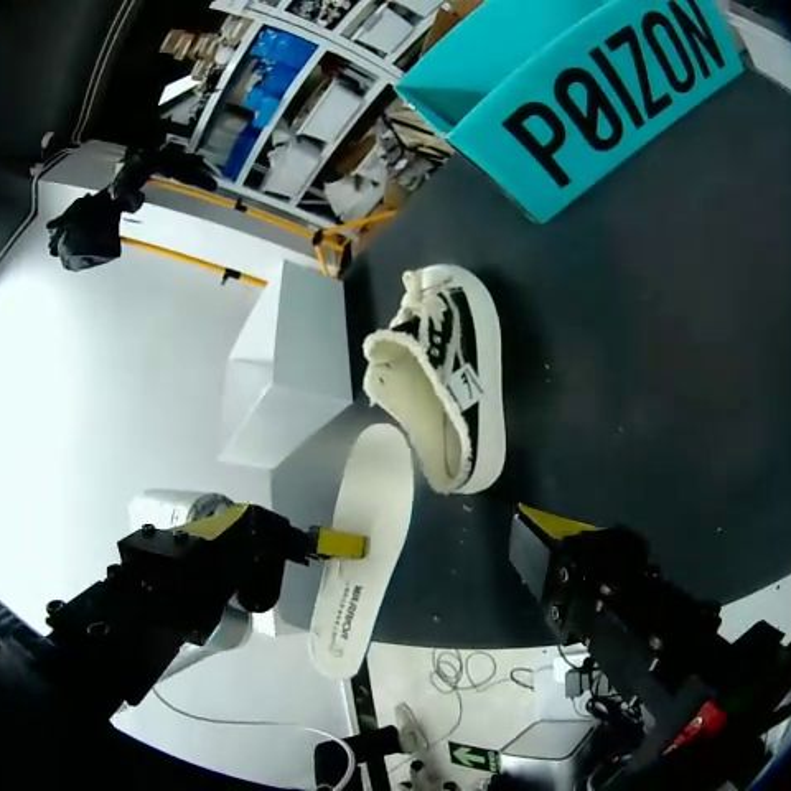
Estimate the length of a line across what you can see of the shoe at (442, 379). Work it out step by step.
Real size ≈ 13.7 cm
Edges: (363, 384), (499, 377)
Apparent size = √((499 - 363)² + (384 - 377)²) = 136 px
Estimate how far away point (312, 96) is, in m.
1.46
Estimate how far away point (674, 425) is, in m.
0.19
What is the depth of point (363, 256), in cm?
65.8
